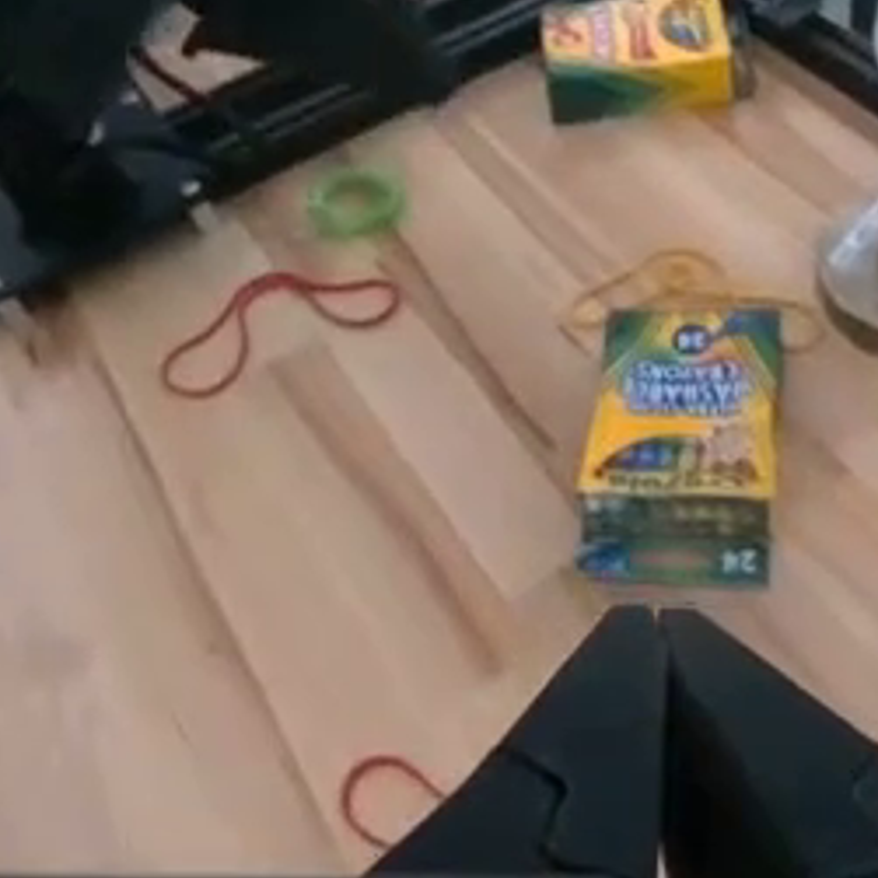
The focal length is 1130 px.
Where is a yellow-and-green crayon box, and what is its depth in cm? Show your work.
Pixel: (638, 50)
Edge pixels: (547, 67), (737, 40)
Span in the image = √((737 - 547)² + (67 - 40)²) = 192 px
Real span ≈ 9.9 cm
Distance = focal length × real span / span in the image = 1130 × 9.9 / 192 = 58.3 cm
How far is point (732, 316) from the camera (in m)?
0.466
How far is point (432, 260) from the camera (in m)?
0.551
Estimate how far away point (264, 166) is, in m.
0.613
